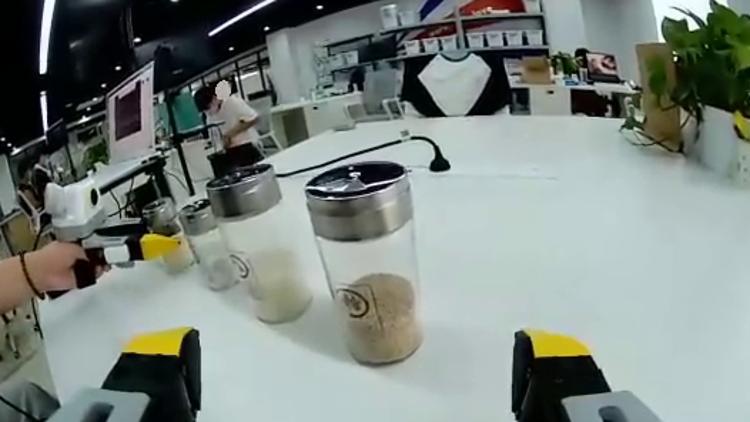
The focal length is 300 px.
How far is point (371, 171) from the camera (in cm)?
15.9
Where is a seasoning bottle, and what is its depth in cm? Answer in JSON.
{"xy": [361, 203], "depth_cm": 13.5}
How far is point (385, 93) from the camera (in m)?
3.330
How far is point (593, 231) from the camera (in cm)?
24.5
